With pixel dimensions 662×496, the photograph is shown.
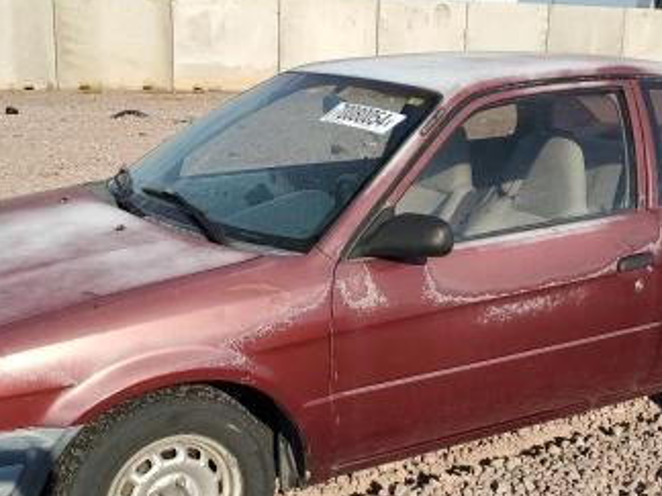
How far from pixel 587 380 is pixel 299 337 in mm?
1338

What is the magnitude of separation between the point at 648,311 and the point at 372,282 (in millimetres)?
1312

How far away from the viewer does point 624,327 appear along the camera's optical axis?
3972 mm

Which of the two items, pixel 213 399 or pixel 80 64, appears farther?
pixel 80 64

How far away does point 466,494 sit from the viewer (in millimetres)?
3931

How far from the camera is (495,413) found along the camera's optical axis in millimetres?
3761

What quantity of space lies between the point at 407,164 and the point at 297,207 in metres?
0.41

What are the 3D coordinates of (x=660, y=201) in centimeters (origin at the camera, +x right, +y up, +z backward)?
(131, 19, -405)

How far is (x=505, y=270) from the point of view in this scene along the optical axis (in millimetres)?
3632

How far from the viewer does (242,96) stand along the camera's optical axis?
4.58 meters

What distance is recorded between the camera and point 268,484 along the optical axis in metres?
3.27

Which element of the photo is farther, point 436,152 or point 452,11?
point 452,11

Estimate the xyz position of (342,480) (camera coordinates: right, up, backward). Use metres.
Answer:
(0.05, -0.94, -4.09)

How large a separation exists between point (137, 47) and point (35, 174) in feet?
35.9

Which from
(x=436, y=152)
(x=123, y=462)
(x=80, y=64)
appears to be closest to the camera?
(x=123, y=462)

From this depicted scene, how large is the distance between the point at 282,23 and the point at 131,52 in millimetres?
3446

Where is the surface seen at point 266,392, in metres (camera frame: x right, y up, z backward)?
(-0.20, -0.46, -3.21)

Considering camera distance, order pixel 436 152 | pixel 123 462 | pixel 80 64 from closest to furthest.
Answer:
pixel 123 462 → pixel 436 152 → pixel 80 64

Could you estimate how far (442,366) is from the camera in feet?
11.7

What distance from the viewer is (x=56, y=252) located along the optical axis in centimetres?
347

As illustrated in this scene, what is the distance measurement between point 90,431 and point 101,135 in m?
11.2

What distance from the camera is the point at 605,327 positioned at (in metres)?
3.92

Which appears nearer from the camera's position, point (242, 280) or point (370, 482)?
point (242, 280)
